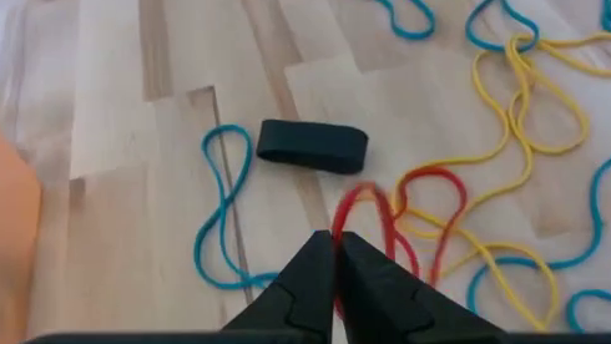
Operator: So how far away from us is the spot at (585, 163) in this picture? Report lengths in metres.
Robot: About 0.201 m from the camera.
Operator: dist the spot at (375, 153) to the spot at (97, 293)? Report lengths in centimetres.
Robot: Somewhere around 15.2 cm.
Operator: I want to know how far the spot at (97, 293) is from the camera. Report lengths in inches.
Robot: The camera is 7.3 in from the spot at (97, 293).
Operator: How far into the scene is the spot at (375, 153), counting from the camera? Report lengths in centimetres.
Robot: About 21.3 cm from the camera.
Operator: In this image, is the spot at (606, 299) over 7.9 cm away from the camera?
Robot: Yes
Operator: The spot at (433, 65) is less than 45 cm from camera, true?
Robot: Yes
